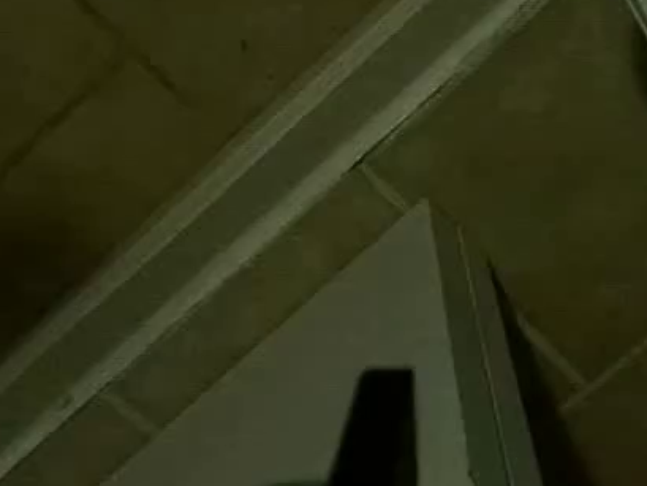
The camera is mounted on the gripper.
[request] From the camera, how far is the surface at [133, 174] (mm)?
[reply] 1323 millimeters
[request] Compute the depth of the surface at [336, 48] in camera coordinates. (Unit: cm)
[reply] 126 centimeters
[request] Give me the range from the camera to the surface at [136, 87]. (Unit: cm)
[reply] 128 centimeters
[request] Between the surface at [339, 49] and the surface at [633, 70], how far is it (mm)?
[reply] 416 millimeters
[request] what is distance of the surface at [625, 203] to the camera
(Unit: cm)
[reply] 97 centimeters
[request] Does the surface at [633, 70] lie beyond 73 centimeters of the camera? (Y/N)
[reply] Y
